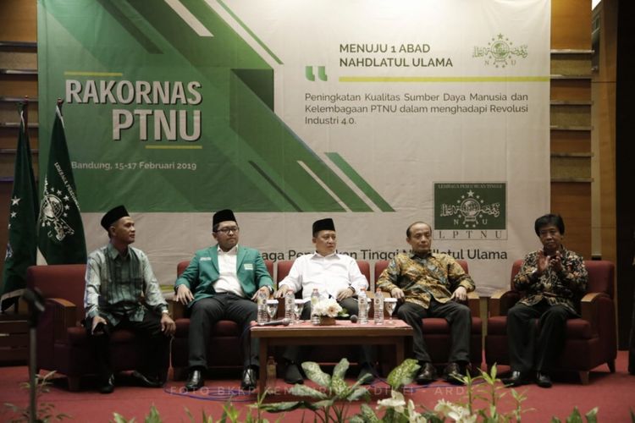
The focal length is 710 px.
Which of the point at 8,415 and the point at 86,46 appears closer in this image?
the point at 8,415

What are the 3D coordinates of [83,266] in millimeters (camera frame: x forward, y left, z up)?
(4914, 1630, -380)

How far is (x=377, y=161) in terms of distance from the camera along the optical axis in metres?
5.73

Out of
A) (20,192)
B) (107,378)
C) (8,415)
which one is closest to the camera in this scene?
(8,415)

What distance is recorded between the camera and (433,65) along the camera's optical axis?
18.9 ft

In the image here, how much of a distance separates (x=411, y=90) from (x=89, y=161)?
8.63 feet

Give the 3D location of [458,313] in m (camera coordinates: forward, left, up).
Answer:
(4.58, -0.92, -0.66)

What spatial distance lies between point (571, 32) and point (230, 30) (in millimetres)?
2809

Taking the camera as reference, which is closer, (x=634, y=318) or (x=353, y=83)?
(x=634, y=318)

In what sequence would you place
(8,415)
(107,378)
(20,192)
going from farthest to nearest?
(20,192)
(107,378)
(8,415)

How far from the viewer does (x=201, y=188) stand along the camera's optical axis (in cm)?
564

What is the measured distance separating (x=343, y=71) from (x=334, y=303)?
8.04ft

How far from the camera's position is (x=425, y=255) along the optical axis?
4.99 metres

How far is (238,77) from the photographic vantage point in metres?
5.67

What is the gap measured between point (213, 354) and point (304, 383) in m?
0.64

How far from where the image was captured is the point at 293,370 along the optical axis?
4387 millimetres

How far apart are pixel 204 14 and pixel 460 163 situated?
2.39 m

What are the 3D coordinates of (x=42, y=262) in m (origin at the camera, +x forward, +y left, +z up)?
(5.18, 2.01, -0.38)

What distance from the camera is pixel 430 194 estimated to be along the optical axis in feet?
18.8

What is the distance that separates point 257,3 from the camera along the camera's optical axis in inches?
224

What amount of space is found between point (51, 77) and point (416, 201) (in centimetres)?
307

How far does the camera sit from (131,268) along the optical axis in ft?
15.1

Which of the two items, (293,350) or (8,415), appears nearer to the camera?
(8,415)
